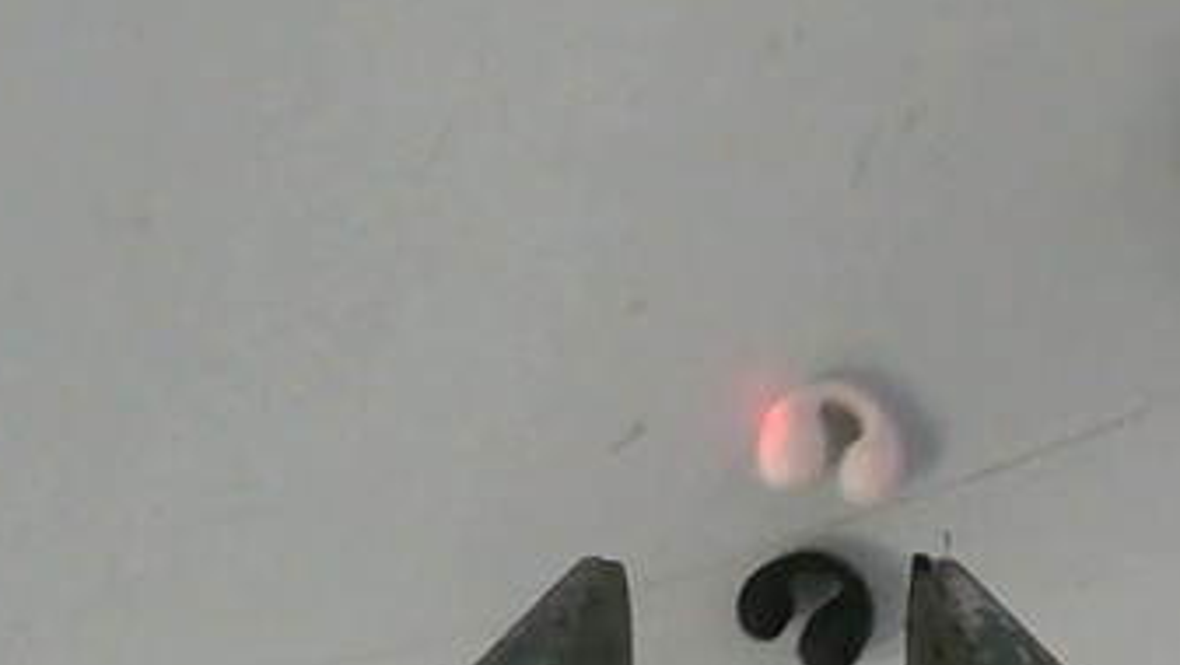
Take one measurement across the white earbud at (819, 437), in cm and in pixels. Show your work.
Actual span ≈ 2.8 cm
Opposite edges: (760, 425), (901, 454)
Span in pixels = sqrt((901 - 760)^2 + (454 - 425)^2) = 144 px
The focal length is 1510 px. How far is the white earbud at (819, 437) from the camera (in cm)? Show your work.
Depth = focal length * actual span / span in pixels = 1510 * 2.8 / 144 = 29.4 cm
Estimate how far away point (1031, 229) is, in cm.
29.5
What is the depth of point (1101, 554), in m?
0.300
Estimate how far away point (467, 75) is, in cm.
29.7
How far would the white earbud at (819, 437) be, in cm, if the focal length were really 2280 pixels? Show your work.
Depth = focal length * actual span / span in pixels = 2280 * 2.8 / 144 = 44.3 cm
